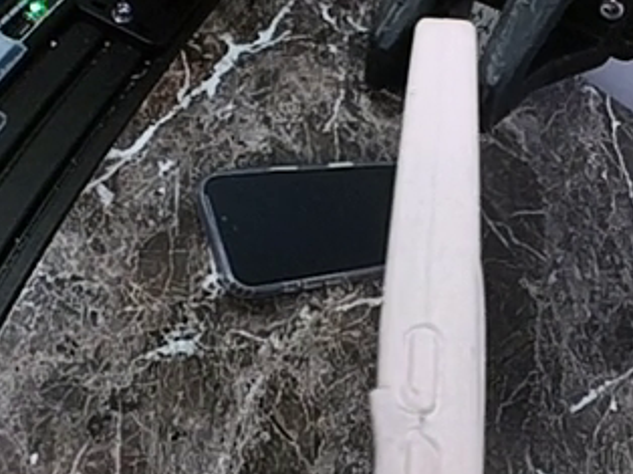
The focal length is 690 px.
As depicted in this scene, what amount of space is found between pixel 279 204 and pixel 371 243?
5.9 centimetres

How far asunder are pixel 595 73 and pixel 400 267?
684 mm

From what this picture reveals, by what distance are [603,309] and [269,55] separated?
0.984 feet

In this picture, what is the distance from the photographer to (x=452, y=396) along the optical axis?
69mm

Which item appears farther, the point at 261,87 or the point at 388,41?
the point at 261,87

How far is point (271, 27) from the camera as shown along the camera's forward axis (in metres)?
0.48

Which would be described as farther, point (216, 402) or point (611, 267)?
point (611, 267)

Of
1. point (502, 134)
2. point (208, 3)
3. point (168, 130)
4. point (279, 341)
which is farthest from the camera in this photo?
point (502, 134)

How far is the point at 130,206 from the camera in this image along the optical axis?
14.32 inches

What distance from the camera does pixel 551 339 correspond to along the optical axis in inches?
17.02

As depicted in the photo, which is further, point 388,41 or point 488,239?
point 488,239

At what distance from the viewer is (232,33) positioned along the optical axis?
0.47 metres

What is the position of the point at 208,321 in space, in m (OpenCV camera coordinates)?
(-0.055, 0.042, 0.347)

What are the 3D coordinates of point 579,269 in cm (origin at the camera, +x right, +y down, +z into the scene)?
(19.2, 2.3, 48.0)

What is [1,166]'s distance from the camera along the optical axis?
346mm

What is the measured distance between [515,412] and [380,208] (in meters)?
0.15

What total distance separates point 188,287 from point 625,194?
15.57 inches

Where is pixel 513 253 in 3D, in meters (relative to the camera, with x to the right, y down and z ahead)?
(0.134, 0.011, 0.460)

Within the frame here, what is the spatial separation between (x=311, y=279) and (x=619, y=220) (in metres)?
0.30

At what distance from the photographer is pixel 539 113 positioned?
0.56 metres

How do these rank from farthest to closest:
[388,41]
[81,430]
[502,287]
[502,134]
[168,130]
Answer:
[502,134], [502,287], [168,130], [81,430], [388,41]

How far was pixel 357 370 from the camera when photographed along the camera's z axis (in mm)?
365

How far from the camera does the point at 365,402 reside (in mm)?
357
